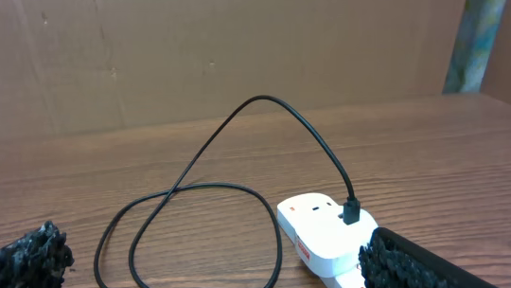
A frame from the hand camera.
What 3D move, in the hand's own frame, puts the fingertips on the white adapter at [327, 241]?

9.3 centimeters right; 12.7 centimeters down; 13.4 centimeters forward

